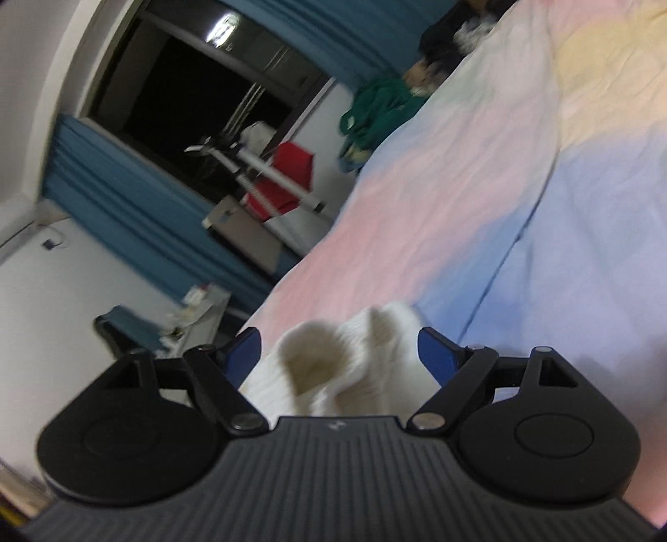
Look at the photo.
Query: If I'm looking through this camera, how far away is the pastel bedspread at pixel 521,187? A rough figure will do. Tell me briefly.
Result: Roughly 12 in from the viewpoint.
Query: For this image, determine the depth of the surface at 587,169. A rough figure will do. Tell me briefly.
Result: The depth is 8 in.
Query: please estimate depth for the surface at 528,194
A rough figure will do. Tell me briefly.
Result: It's about 11 in away.
Query: Which of the surface at 481,241 or the surface at 438,136 is the shorter distance from the camera? Tell me briefly.
Result: Looks like the surface at 481,241.
Query: What is the Euclidean distance between the pastel bedspread at pixel 521,187 and the surface at 257,39? A rough figure will do. Tell me briefly.
Result: ~73 in
Query: I want to know how far the surface at 332,184 is from the camera. A rough figure will do. Tell me briefly.
Result: The camera is 70 in from the surface at 332,184.
